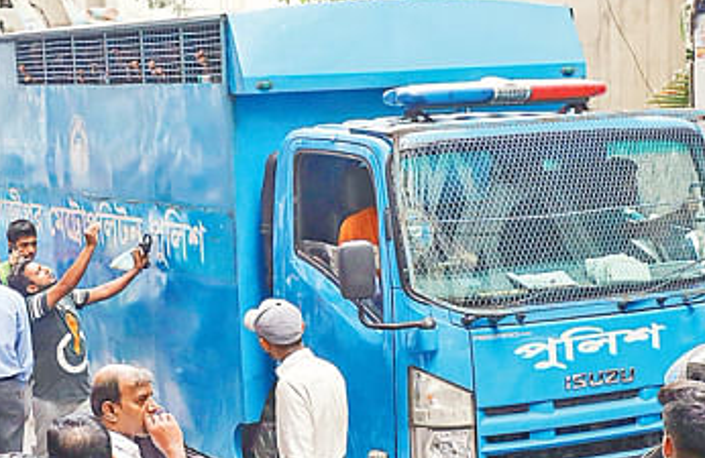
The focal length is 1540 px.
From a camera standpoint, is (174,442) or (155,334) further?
(155,334)

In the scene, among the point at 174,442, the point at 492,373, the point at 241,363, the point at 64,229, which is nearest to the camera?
the point at 174,442

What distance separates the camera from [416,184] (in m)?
7.46

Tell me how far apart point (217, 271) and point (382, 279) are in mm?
1632

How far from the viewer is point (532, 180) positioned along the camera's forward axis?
7603 millimetres

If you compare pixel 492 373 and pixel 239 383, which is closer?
pixel 492 373

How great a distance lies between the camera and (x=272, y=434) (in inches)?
333

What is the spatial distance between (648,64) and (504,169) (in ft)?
25.7

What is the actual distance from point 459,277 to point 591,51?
25.9 ft

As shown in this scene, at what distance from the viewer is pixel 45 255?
11.4 metres

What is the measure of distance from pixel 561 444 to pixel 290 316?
1657 millimetres

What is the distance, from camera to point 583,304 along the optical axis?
7354 millimetres

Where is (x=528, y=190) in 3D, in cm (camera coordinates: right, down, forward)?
(87, -19, 759)

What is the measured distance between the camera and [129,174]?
387 inches

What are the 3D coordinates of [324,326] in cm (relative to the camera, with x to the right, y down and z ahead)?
(-14, 50, 785)

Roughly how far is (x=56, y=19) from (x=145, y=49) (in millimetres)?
21381

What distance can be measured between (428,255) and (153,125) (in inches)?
104

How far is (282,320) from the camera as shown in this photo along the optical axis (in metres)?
6.47

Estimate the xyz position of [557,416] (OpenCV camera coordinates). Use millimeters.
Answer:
(979, 896, 7277)

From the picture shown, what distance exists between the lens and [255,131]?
27.9ft

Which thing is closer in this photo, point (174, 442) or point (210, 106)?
point (174, 442)

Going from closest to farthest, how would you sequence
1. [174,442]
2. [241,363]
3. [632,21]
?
[174,442]
[241,363]
[632,21]

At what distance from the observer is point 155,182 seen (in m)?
9.43
